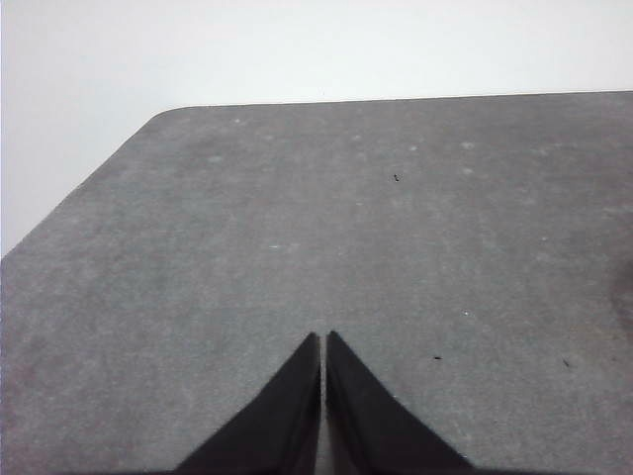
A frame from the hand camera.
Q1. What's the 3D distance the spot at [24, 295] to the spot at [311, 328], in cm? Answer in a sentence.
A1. Measured in 3D, the distance from the spot at [24, 295] to the spot at [311, 328] is 21.7 centimetres.

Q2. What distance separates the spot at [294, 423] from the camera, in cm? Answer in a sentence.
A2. From the viewpoint of this photo, the spot at [294, 423] is 7.9 centimetres away.

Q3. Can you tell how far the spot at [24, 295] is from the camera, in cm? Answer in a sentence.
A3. In this image, the depth of the spot at [24, 295] is roughly 33.3 centimetres.

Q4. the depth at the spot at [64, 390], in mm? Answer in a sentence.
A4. In this image, the depth of the spot at [64, 390] is roughly 259 millimetres.

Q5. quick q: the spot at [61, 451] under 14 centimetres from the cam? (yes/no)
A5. no

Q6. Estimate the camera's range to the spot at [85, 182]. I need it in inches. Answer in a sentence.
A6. In camera coordinates, the spot at [85, 182] has a depth of 19.3 inches.

